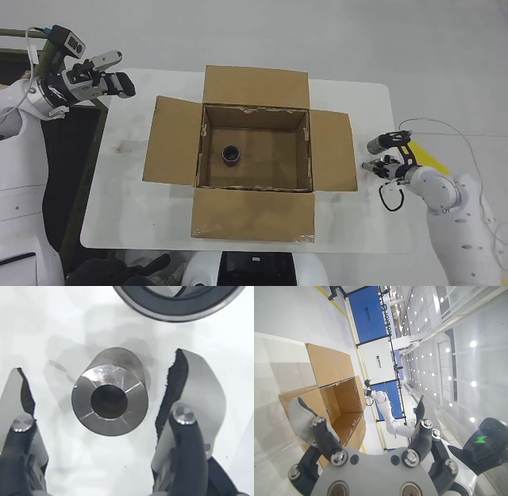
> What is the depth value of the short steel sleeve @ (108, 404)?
106 mm.
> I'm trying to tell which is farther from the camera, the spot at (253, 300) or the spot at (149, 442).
The spot at (149, 442).
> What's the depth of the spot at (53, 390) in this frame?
156 mm.
